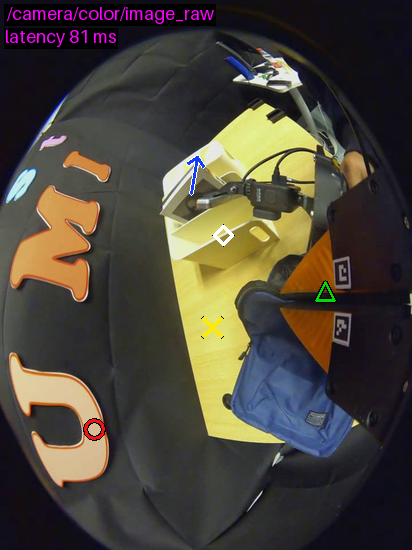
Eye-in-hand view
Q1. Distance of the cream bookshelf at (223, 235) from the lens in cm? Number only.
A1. 37.9

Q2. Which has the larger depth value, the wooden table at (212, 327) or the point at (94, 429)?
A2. wooden table at (212, 327)

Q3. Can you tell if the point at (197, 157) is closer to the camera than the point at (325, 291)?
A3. no

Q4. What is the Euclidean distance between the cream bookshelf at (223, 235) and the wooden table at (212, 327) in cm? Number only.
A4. 30.0

